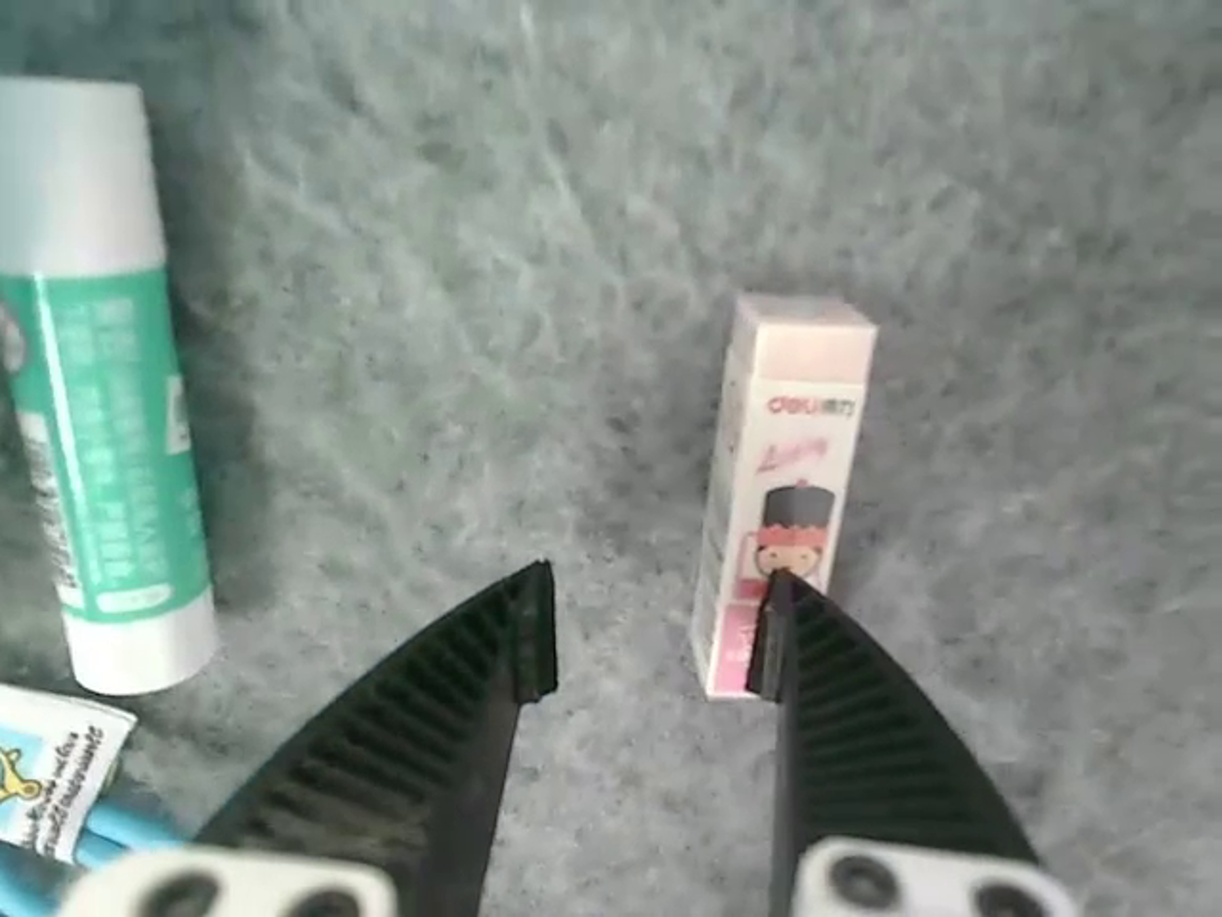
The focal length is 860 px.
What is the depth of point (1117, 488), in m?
0.134
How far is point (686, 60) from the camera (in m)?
0.112
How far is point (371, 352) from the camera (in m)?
0.125
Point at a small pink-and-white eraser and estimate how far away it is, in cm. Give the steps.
Position in the image: (787, 478)
Endpoints: (708, 489), (842, 510)
Size in pixels = √((842 − 708)² + (510 − 489)²) = 136 px
Actual size ≈ 2.0 cm
Distance from the camera = focal length × actual size / size in pixels = 860 × 2.0 / 136 = 12.6 cm
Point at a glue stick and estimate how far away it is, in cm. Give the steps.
Position in the image: (105, 381)
Endpoints: (54, 79), (137, 694)
Size in pixels = √((137 − 54)² + (694 − 79)²) = 621 px
Actual size ≈ 8.3 cm
Distance from the camera = focal length × actual size / size in pixels = 860 × 8.3 / 621 = 11.5 cm
